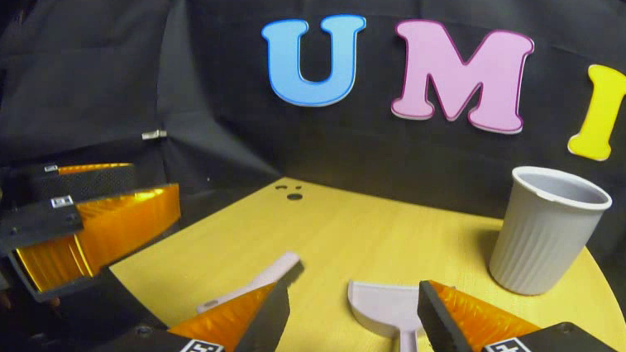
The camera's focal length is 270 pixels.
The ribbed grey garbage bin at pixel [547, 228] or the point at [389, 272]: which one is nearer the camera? ribbed grey garbage bin at pixel [547, 228]
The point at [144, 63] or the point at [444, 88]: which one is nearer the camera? point at [444, 88]
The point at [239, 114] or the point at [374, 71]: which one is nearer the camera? point at [374, 71]
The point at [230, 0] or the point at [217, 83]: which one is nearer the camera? point at [230, 0]
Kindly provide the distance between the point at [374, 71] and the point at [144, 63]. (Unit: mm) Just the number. 765
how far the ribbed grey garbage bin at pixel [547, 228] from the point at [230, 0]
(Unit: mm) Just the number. 967
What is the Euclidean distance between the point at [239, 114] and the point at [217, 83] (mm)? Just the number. 142
